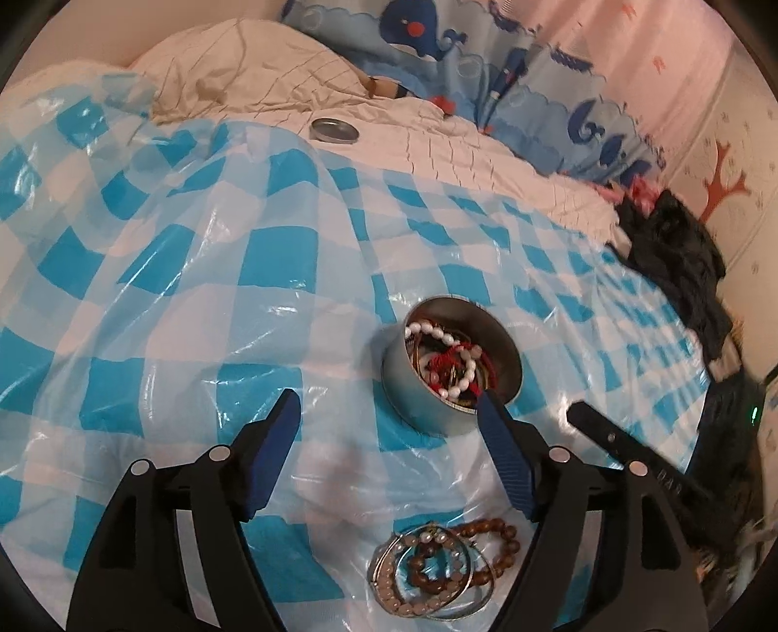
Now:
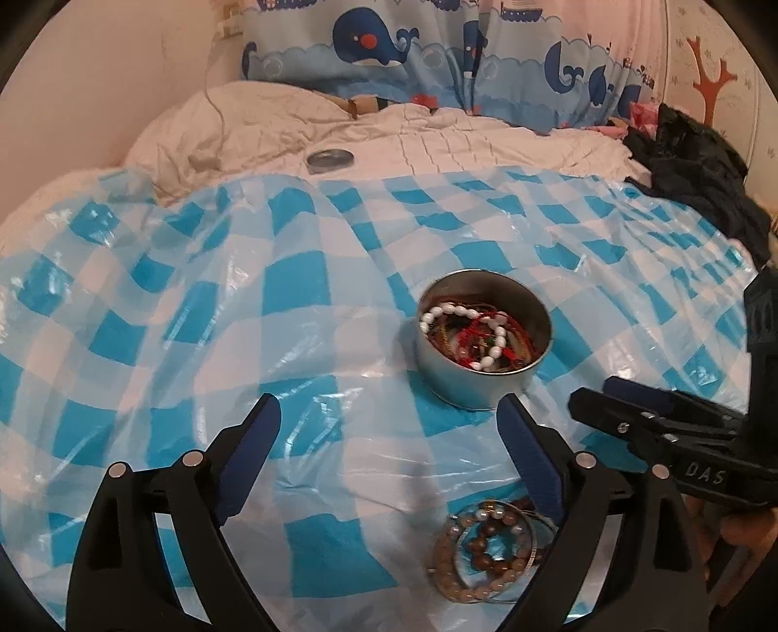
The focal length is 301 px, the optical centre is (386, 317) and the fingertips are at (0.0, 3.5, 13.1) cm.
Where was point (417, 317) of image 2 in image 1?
[397, 329]
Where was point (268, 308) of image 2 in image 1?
[246, 278]
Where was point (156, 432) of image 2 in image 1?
[94, 387]
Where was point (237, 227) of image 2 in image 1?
[229, 174]
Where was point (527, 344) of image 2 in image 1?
[490, 383]
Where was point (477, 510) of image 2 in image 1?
[420, 532]
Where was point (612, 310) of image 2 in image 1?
[571, 369]
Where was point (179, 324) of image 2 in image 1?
[141, 266]
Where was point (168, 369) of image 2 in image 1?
[120, 316]
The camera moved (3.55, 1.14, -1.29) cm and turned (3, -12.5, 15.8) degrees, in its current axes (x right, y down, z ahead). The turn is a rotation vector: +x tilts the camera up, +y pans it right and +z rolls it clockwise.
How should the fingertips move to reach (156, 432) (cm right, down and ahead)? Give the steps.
In image 1: (94, 387)
Lens distortion: too large to triangulate
Depth by eye ≈ 16.7 cm
Right of the camera ≈ -17.6 cm
Down from the camera ≈ 8.8 cm
From the fingertips = (right, down, depth) - fingertips = (-17.6, 8.8, 16.7) - (0.0, 3.5, 13.1) = (-17.6, 5.3, 3.6) cm
If I closed now, would that point be between the fingertips? no
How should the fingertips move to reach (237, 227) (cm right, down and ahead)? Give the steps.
In image 1: (229, 174)
Lens distortion: too large to triangulate
Depth by eye ≈ 27.5 cm
Right of the camera ≈ -15.5 cm
Down from the camera ≈ -9.3 cm
From the fingertips = (right, down, depth) - fingertips = (-15.5, -9.3, 27.5) - (0.0, 3.5, 13.1) = (-15.5, -12.8, 14.4) cm
If I closed now, would that point be between the fingertips? no
